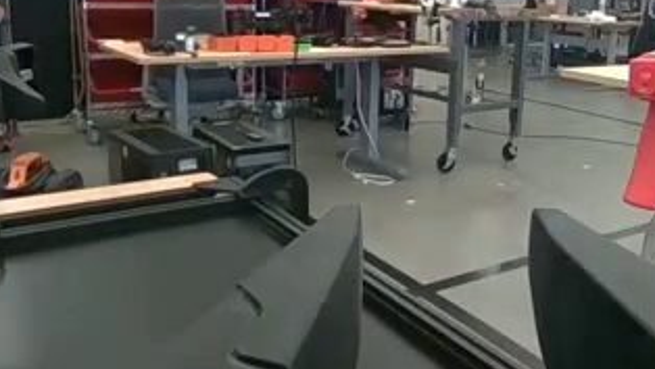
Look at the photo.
camera range gap pixel (616, 113) over pixel (512, 151): 0.94 m.
point-to-point distance pixel (616, 113)–pixel (641, 305): 5.65 m.
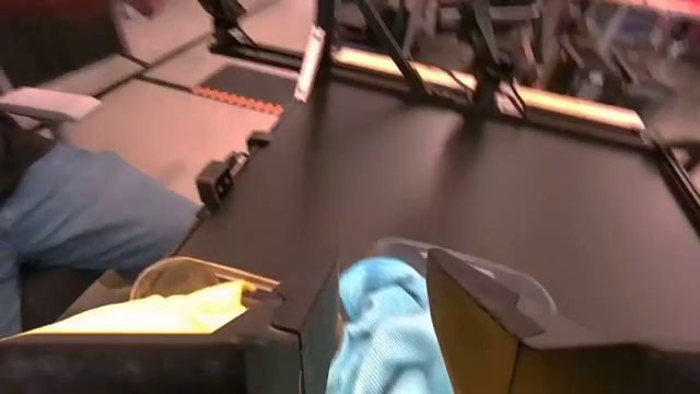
camera range gap pixel (193, 114) over pixel (457, 135): 1.39 m.
point-to-point distance pixel (629, 64)–pixel (582, 113): 1.89 m.
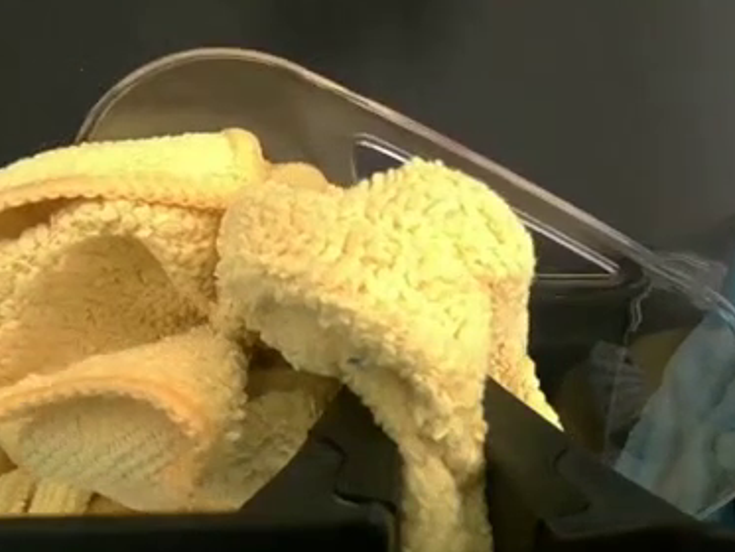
camera range gap pixel (712, 505) over pixel (505, 472): 0.12 m.
point-to-point distance pixel (479, 119)–pixel (442, 487): 0.22 m.
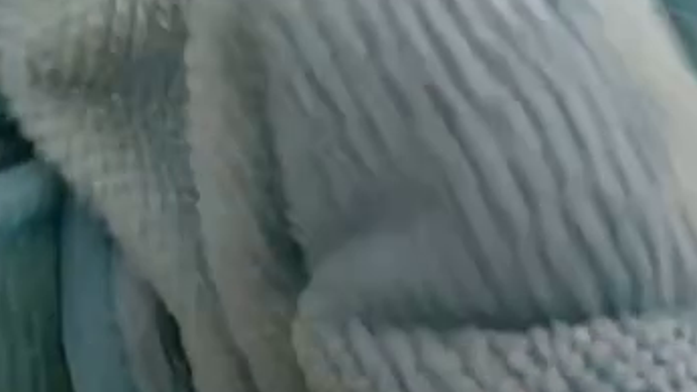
point-to-point distance pixel (293, 162)–pixel (342, 332): 0.02 m.
